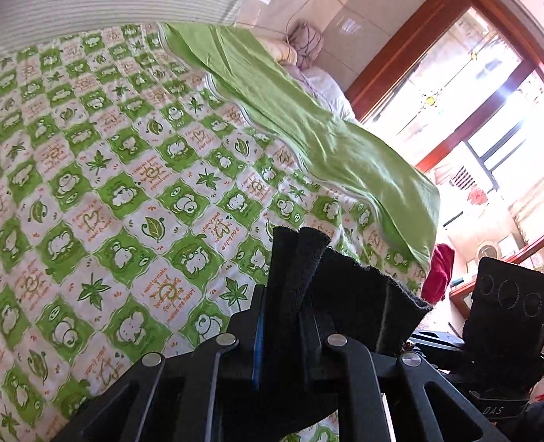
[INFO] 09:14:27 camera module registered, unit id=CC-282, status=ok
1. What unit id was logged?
CC-282
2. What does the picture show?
A black gripper holds a dark piece of fabric over a bed with a green and white patterned cover, near a window.
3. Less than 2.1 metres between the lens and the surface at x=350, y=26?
Yes.
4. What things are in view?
A bed with a patterned cover, a green cloth border, a dark piece of fabric, a black gripper, a wood-framed window and a small red item.
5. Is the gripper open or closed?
It looks closed on a dark piece of fabric.
